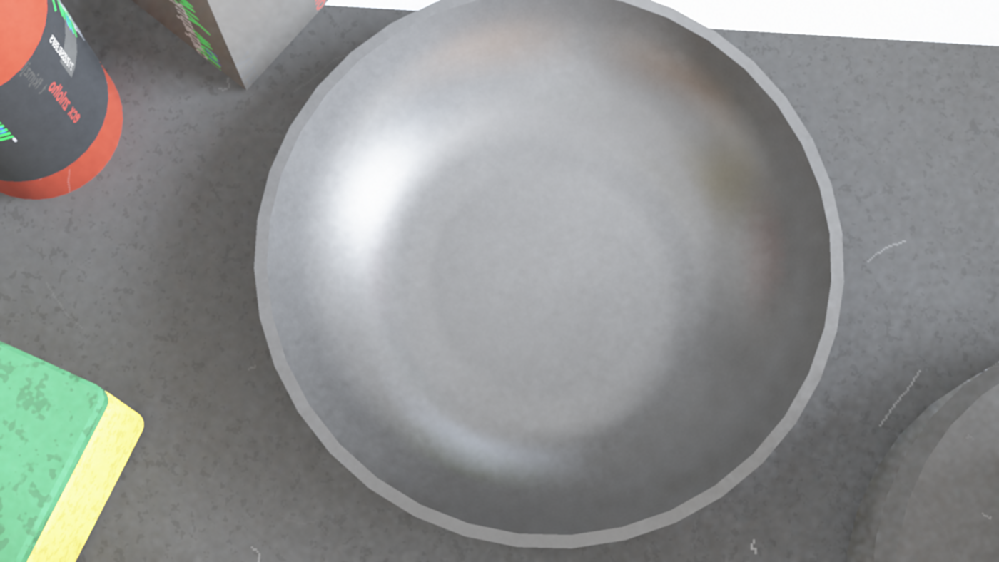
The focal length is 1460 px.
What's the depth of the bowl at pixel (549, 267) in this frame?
37.4 cm.
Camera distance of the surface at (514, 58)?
I'd estimate 37.7 cm.
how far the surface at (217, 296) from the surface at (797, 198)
That's roughly 14.9 cm.
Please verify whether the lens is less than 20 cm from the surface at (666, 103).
no
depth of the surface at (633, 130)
That's 38.0 cm.
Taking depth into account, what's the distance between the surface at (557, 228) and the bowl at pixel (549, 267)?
Around 1.1 cm.
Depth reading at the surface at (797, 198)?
Maybe 35.9 cm.
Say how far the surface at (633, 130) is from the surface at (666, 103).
Roughly 1.1 cm.
